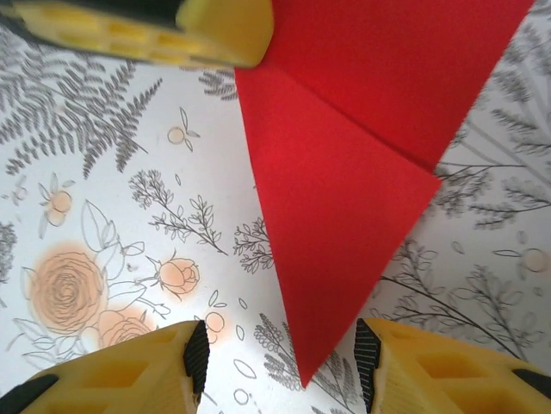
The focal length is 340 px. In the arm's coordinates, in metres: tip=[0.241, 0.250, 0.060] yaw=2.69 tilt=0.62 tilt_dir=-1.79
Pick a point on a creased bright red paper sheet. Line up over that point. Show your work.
Creased bright red paper sheet: at (364, 88)
Going straight down, the gripper lands at: (299, 311)
Gap right in the image ≈ 0.031 m
Gap up in the image ≈ 0.093 m
Image right, in the arm's axes = (cos(yaw), sin(yaw)) = (cos(2.69), sin(2.69)) = (-0.900, 0.436)
Image up, in the arm's axes = (-sin(yaw), cos(yaw)) = (-0.436, -0.900)
Move = gap right × image right + gap up × image up = 0.031 × (-0.900, 0.436) + 0.093 × (-0.436, -0.900) = (-0.068, -0.070) m
Target = tip + move = (0.241, 0.250) + (-0.068, -0.070) = (0.173, 0.180) m
Distance to move = √((-0.068)² + (-0.070)²) = 0.098 m
Lined up before moving (within 0.02 m)? 0.098 ≥ 0.02, so no
